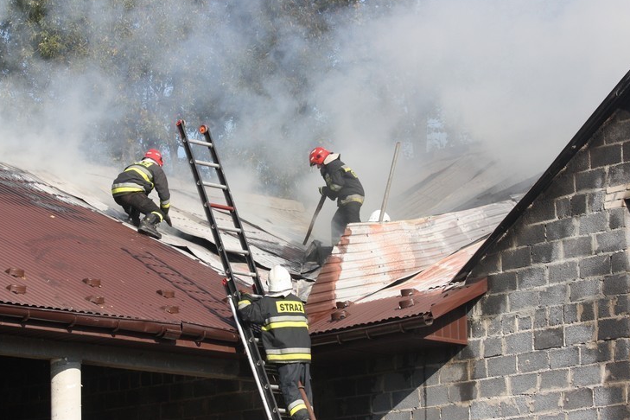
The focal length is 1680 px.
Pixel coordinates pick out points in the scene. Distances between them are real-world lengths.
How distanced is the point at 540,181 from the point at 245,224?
8.08m

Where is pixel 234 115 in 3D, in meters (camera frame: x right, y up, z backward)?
(-1.74, 2.05, -36.50)

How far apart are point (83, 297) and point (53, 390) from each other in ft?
2.51

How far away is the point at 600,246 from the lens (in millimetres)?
13082

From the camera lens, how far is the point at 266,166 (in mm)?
36451

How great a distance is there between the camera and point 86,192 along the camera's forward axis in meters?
19.3

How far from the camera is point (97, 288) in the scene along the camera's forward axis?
13.5 m

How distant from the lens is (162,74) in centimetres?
3583

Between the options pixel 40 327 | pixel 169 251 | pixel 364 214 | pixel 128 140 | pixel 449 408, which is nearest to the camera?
pixel 40 327

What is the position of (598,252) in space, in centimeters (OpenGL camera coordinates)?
(221, -33, -1309)

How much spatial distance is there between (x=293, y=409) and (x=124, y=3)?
22.7 meters

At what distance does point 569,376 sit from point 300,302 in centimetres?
229

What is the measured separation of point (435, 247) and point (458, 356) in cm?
304

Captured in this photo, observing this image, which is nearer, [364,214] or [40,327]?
[40,327]

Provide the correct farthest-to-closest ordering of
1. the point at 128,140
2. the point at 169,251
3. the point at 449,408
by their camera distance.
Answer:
the point at 128,140 > the point at 169,251 > the point at 449,408

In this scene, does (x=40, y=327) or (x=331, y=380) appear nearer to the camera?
(x=40, y=327)

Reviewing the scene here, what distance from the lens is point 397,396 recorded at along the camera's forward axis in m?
14.5

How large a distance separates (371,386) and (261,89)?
71.4 ft

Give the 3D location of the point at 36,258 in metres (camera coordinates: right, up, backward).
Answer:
(-2.29, -0.40, -13.86)

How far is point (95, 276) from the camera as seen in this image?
1401cm

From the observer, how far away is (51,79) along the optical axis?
115 ft

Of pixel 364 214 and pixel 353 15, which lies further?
pixel 353 15

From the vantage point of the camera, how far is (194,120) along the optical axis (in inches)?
1452
